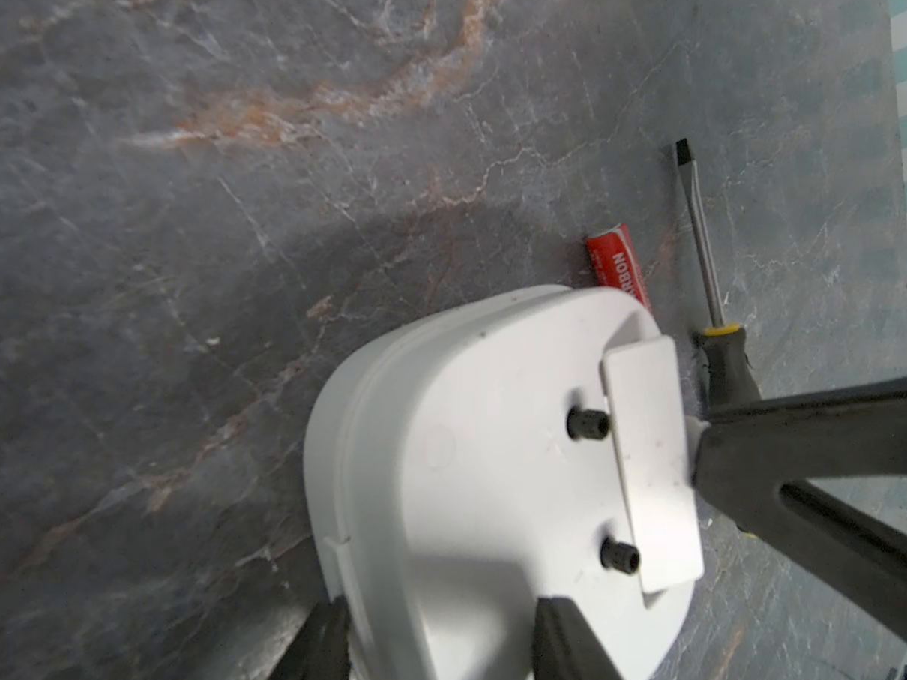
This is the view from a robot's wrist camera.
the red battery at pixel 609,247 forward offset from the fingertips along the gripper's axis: 4.0 inches
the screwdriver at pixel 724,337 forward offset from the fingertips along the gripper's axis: 4.8 inches
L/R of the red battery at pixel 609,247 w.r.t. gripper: right
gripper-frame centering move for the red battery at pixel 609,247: right: 2.3 inches, up: 1.6 inches
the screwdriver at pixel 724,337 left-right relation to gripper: right
